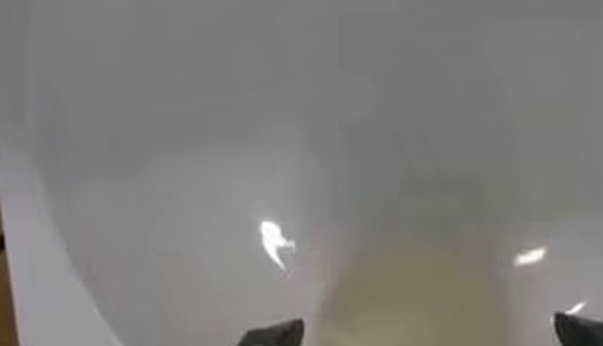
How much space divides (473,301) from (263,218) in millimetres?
95

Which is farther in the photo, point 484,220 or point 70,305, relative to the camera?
point 70,305

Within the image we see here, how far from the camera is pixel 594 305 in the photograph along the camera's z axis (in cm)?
24.9

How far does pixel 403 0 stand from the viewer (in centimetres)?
24.0

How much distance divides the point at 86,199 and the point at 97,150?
0.019 metres

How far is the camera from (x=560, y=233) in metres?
0.247

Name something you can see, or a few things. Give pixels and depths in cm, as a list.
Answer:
- bun (428, 292): 25.9 cm

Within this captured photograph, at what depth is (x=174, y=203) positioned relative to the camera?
25.9cm

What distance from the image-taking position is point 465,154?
0.813ft

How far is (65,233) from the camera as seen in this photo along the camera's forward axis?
25.2 centimetres

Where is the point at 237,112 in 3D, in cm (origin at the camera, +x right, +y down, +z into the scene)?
(-2.4, -2.4, 25.3)

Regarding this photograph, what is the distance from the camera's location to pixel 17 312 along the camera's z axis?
28.6 cm

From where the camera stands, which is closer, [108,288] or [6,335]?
[108,288]

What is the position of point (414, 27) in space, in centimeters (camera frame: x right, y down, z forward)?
(4.5, -5.7, 24.1)

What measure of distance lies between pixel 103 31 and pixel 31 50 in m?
0.025

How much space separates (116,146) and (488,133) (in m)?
0.145

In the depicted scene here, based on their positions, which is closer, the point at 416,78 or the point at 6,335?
the point at 416,78

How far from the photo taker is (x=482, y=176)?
0.249 metres
